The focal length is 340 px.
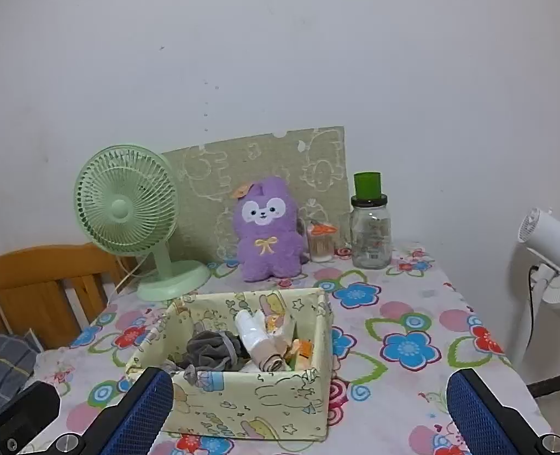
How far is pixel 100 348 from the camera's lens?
0.504 metres

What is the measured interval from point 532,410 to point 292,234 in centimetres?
52.4

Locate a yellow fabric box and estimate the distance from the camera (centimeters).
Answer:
[257,396], 26.4 centimeters

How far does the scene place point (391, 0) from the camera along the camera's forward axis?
2.007 ft

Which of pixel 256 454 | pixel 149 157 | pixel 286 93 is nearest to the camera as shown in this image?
pixel 256 454

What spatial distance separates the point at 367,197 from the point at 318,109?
0.236 meters

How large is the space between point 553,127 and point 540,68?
0.163m

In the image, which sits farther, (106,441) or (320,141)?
(320,141)

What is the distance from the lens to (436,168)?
0.714 meters

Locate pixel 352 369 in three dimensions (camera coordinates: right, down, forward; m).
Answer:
(0.087, 0.171, 0.376)

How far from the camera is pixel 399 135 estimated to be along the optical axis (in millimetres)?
704

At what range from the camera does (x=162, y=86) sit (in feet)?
2.320

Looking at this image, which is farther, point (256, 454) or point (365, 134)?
point (365, 134)

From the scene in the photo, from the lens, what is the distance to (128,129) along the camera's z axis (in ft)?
2.427

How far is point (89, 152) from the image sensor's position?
760mm

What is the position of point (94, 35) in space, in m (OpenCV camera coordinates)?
(-0.479, -0.510, 0.668)

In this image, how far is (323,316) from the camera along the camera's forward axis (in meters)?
0.339

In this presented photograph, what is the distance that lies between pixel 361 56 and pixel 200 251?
593 millimetres
